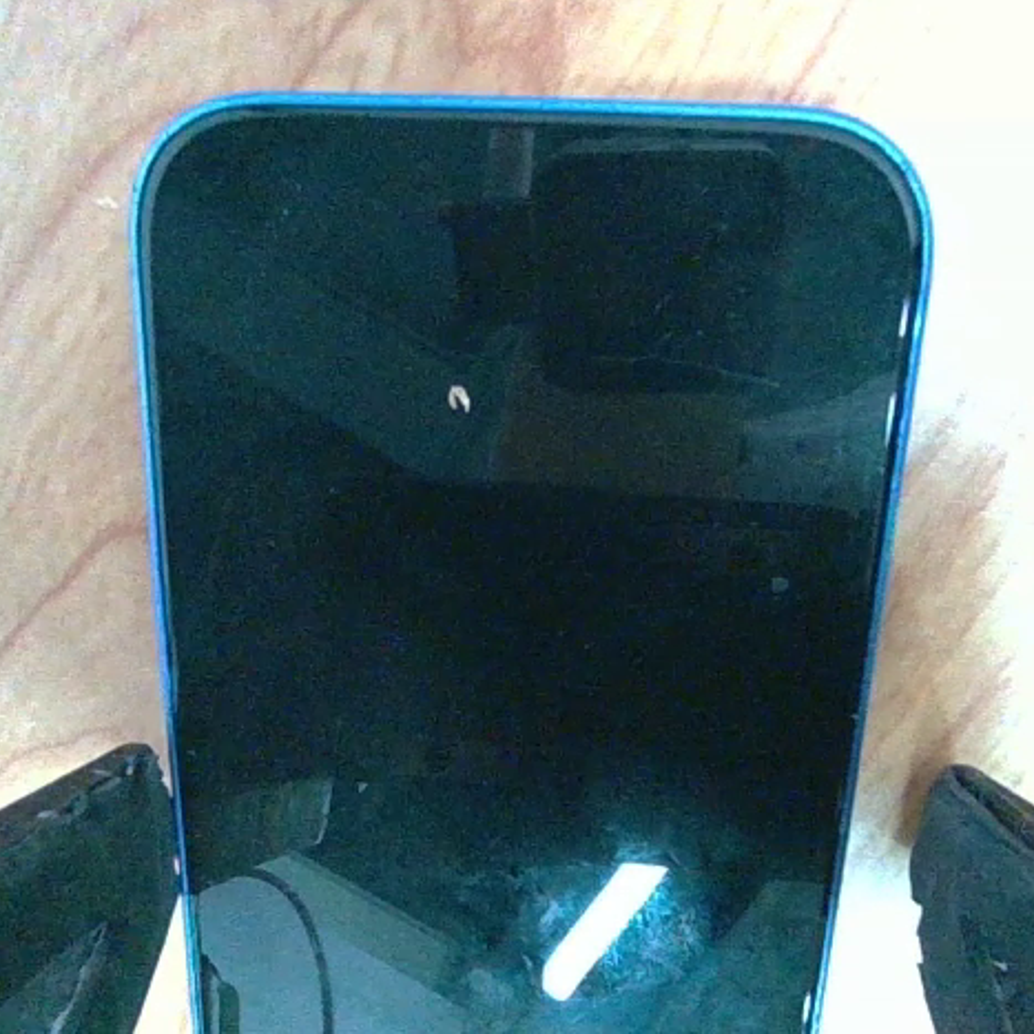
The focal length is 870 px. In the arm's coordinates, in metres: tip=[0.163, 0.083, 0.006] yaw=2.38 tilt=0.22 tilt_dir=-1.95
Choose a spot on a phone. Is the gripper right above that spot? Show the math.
Phone: at (541, 911)
Going straight down, the gripper lands at: (552, 793)
Error right in the image: about -0.002 m
Error up in the image: about -0.013 m
Image right, in the arm's axes = (cos(yaw), sin(yaw)) = (cos(2.38), sin(2.38)) = (-0.724, 0.690)
Image up, in the arm's axes = (-sin(yaw), cos(yaw)) = (-0.690, -0.724)
Move = error right * image right + error up * image up = -0.002 * (-0.724, 0.690) + (-0.013) * (-0.690, -0.724) = (0.010, 0.008) m
Goal = tip + move = (0.163, 0.083) + (0.010, 0.008) = (0.173, 0.091) m
Distance to move = sqrt(0.010^2 + 0.008^2) = 0.013 m
Lined up (within 0.02 m)? 0.013 < 0.02, so yes
